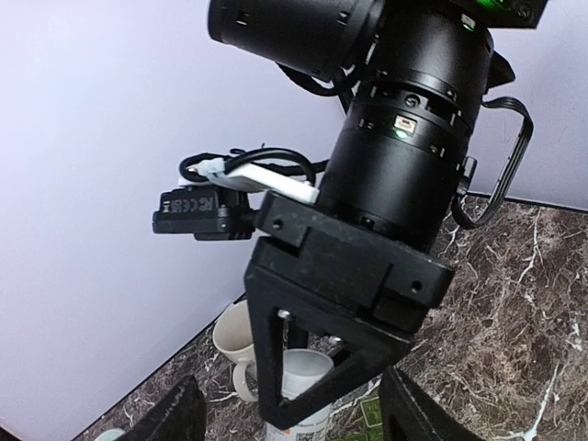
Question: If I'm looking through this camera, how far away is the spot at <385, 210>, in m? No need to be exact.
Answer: The spot at <385, 210> has a depth from the camera of 0.11 metres.

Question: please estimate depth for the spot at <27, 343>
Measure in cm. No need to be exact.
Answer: In this image, the depth of the spot at <27, 343> is roughly 45 centimetres.

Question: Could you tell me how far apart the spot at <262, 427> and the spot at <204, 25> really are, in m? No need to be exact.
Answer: The Euclidean distance from the spot at <262, 427> to the spot at <204, 25> measures 0.75 metres.

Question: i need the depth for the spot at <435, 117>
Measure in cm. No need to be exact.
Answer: Seen from the camera, the spot at <435, 117> lies at a depth of 10 centimetres.

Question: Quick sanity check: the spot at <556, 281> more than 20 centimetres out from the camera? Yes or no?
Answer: Yes

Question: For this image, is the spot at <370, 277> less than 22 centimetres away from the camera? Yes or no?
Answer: Yes

